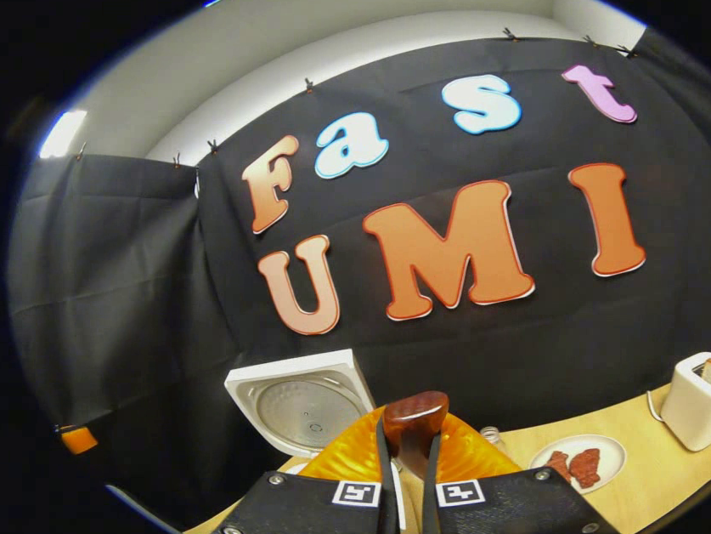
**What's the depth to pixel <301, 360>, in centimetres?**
Approximately 37.7 centimetres.

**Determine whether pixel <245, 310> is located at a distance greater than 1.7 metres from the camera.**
no

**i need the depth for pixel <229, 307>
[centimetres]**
Somewhere near 101.6 centimetres.

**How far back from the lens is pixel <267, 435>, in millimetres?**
I'd say 389 millimetres.

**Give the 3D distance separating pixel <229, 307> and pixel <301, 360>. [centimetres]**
Approximately 77.1 centimetres.

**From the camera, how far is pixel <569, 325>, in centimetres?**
The camera is 47.0 centimetres from pixel <569, 325>.

